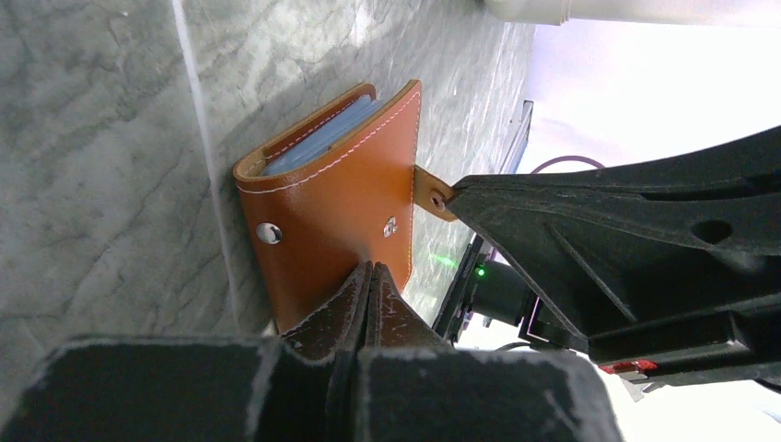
The credit cards at pixel 317,138, relative to the gripper: left side or right side? Tell me briefly.
=> Looks like left.
